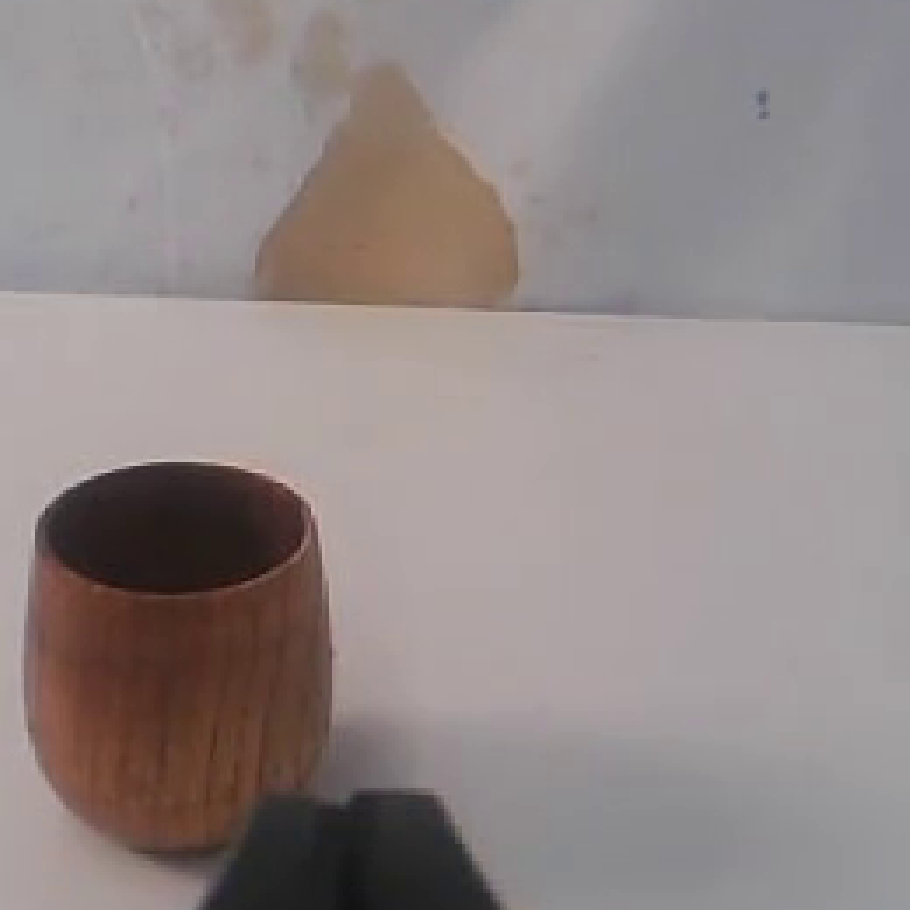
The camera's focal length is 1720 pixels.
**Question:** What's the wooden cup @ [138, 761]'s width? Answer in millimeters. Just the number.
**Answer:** 70

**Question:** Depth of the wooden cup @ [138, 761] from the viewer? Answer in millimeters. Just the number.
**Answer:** 385

